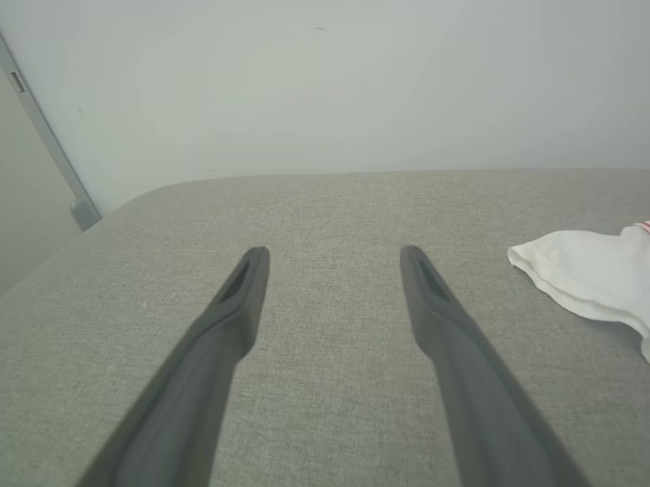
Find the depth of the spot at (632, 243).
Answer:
21.6 cm
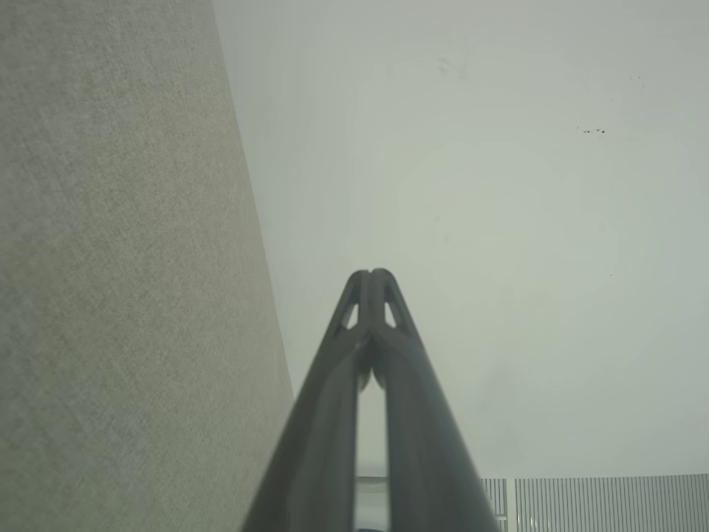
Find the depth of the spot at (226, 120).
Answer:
31.5 cm
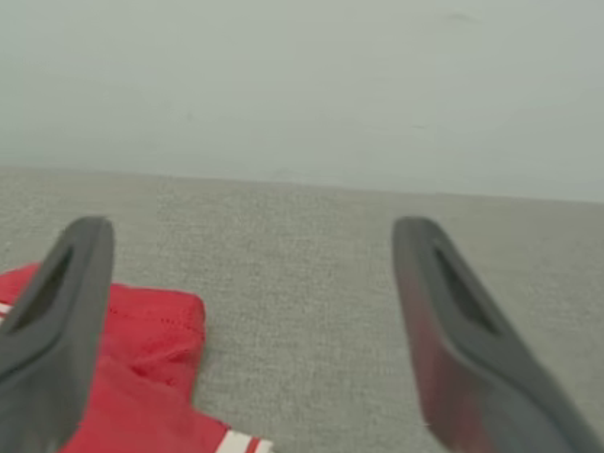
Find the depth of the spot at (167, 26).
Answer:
61.2 cm
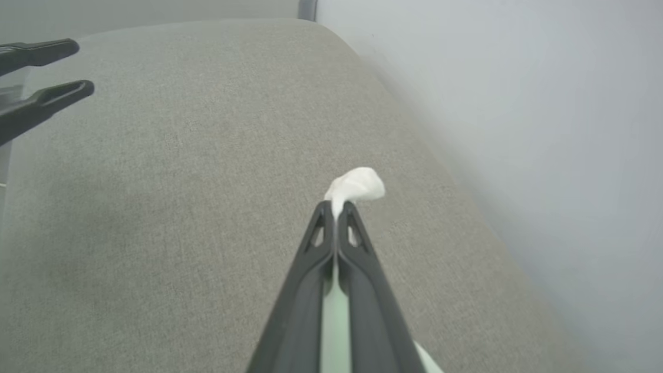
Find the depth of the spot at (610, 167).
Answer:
35.8 cm
